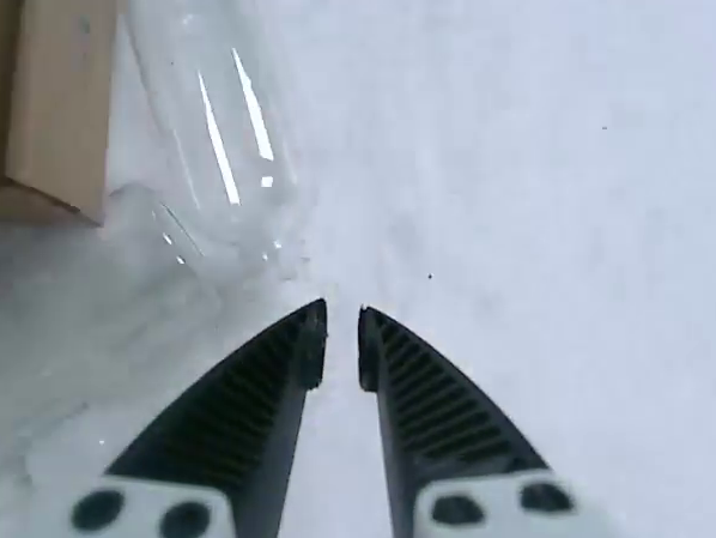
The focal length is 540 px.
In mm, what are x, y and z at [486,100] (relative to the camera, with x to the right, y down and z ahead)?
(51, -67, 214)

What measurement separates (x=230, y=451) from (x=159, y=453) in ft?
0.04

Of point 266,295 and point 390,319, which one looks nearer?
point 390,319

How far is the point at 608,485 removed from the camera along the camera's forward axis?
0.20 meters

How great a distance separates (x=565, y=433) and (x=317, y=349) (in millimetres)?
119

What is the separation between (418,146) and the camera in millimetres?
206

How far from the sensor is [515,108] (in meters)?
0.22

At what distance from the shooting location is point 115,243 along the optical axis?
186mm

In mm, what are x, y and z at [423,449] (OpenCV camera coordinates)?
(11, 30, 90)

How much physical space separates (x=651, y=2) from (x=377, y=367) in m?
0.22

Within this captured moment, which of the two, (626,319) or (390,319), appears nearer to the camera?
(390,319)

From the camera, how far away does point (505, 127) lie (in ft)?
0.70

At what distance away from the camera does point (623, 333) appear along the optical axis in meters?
0.21

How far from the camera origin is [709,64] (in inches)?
9.24

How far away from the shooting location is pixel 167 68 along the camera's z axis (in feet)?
0.65

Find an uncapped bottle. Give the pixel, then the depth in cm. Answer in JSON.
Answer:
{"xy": [214, 132], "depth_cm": 19.7}

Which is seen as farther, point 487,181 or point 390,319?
point 487,181

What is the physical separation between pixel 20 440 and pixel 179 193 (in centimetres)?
9.4
